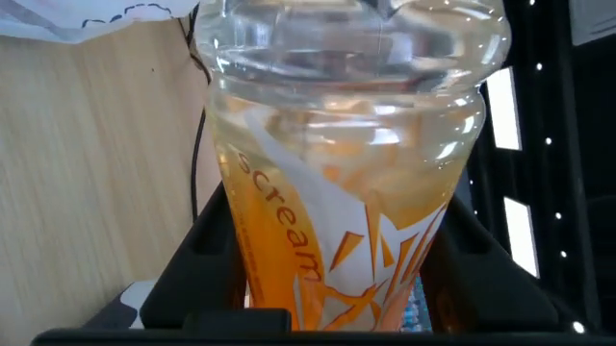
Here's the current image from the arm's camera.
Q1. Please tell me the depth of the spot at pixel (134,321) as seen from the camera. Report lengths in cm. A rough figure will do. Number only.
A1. 15

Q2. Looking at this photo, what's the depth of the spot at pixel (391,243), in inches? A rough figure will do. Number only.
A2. 3

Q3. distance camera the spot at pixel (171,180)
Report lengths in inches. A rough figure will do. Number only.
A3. 12

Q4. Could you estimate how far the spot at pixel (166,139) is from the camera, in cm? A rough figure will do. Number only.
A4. 30

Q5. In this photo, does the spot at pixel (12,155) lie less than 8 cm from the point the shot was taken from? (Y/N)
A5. N

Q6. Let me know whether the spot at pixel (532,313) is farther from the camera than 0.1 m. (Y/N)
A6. N

